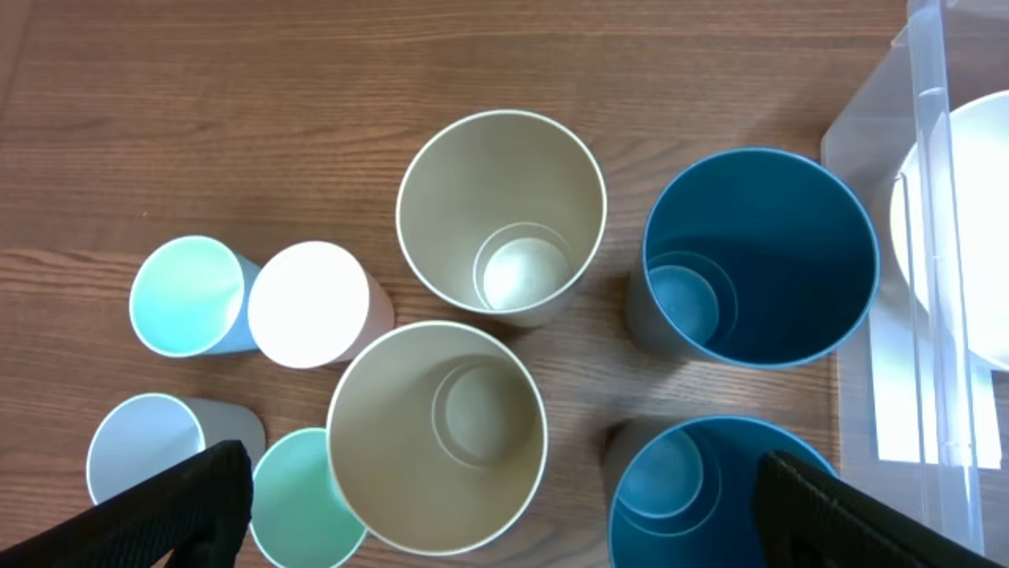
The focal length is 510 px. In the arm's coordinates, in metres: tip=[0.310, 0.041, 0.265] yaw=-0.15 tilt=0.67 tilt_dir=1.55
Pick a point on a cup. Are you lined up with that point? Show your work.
Cup: pixel (502, 190)
Spot straight below the gripper: (544, 411)
Error right in the picture ≈ -0.021 m
Error up in the picture ≈ 0.131 m
Picture right, in the arm's axes = (cos(yaw), sin(yaw)) = (cos(-0.15), sin(-0.15)) = (0.989, -0.149)
Picture up, in the arm's axes = (-sin(yaw), cos(yaw)) = (0.149, 0.989)
Move = error right · picture right + error up · picture up = -0.021 · (0.989, -0.149) + 0.131 · (0.149, 0.989) = (-0.001, 0.133) m
New position = tip + move = (0.310, 0.041) + (-0.001, 0.133) = (0.309, 0.174) m
Length of the move = √((-0.001)² + 0.133²) = 0.133 m
Lined up (within 0.02 m)? 0.133 ≥ 0.02, so no
